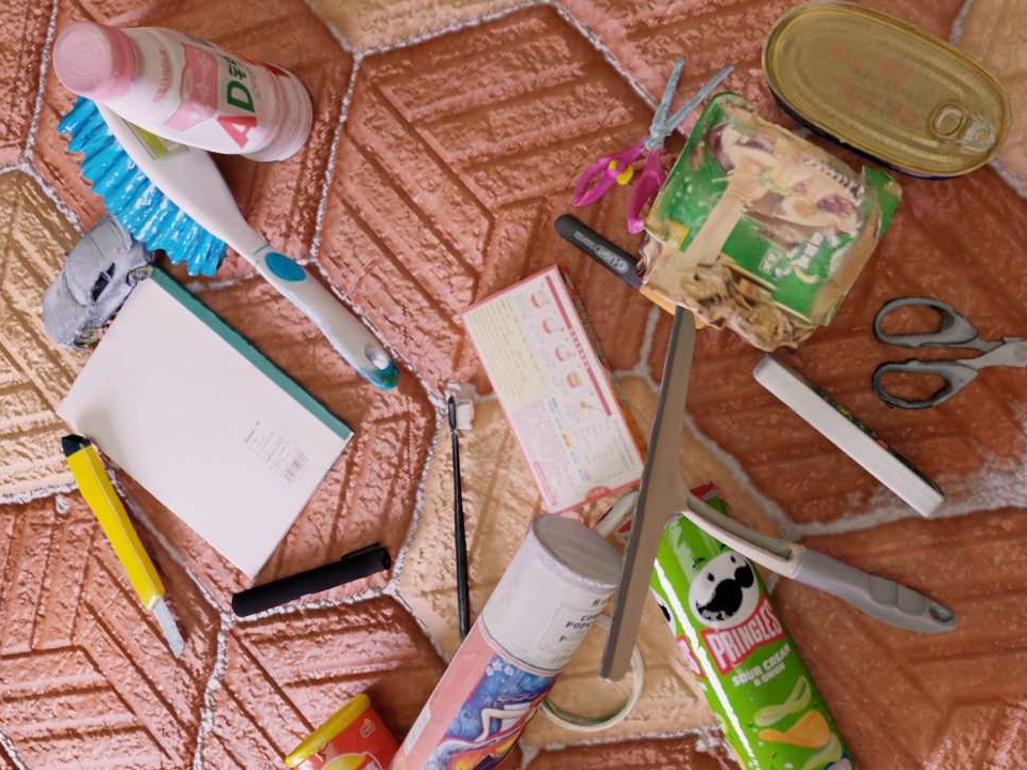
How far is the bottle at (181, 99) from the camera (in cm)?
61.6
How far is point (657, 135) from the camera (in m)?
0.605
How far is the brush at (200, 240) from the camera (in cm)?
68.1
